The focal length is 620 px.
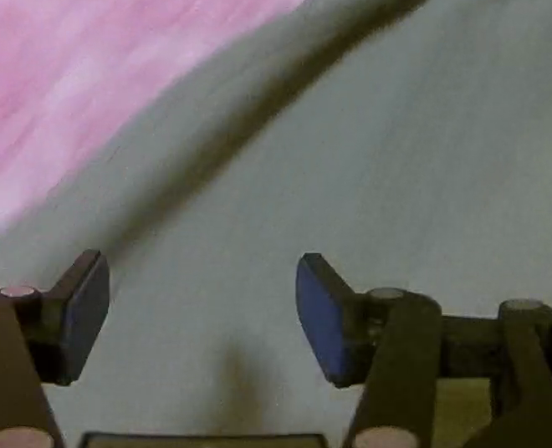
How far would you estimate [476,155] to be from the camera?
0.24 metres

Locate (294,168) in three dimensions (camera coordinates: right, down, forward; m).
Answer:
(0.008, -0.023, 0.254)

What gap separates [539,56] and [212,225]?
161 millimetres

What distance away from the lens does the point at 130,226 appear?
0.25 metres

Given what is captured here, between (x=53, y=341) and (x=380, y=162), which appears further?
(x=380, y=162)

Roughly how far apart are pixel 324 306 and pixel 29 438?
2.49 inches

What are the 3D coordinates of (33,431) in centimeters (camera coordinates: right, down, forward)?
(-2.7, 2.5, 6.5)

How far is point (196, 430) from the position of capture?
0.746 ft

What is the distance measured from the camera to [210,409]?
0.23 meters

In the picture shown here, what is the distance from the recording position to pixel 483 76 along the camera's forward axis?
253 millimetres

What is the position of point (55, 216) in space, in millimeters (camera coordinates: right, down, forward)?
(-95, -1, 257)

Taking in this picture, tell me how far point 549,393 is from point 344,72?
0.689 ft

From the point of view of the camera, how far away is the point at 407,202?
24.2cm

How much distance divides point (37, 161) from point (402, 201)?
161 millimetres

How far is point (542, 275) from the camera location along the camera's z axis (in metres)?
0.22

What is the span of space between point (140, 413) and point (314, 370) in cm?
6.9

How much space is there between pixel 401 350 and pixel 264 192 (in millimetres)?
170

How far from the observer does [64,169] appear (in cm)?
26.5

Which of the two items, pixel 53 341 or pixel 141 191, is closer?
pixel 53 341

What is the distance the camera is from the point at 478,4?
0.865 feet
